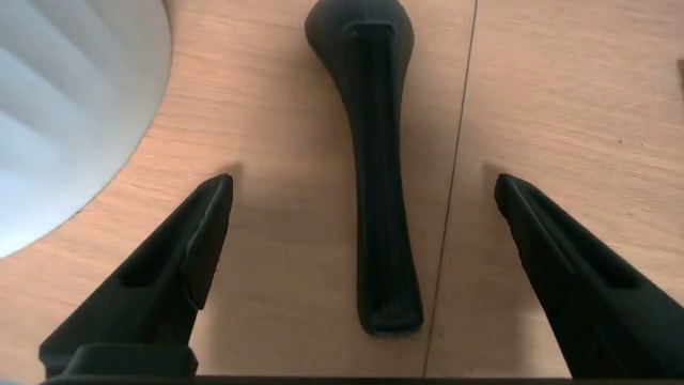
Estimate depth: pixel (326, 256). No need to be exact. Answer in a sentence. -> The camera sees pixel (326, 256) at a depth of 14 cm.
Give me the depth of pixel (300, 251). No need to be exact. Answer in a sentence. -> From the viewpoint of this photo, pixel (300, 251) is 14 cm away.
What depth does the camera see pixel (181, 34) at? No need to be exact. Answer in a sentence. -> The estimated depth of pixel (181, 34) from the camera is 15 cm.
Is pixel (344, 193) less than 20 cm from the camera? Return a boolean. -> True
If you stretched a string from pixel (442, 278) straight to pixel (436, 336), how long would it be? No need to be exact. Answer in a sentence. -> The distance separating pixel (442, 278) and pixel (436, 336) is roughly 2 cm.
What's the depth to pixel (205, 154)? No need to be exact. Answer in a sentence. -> Looking through the camera, pixel (205, 154) is about 14 cm away.
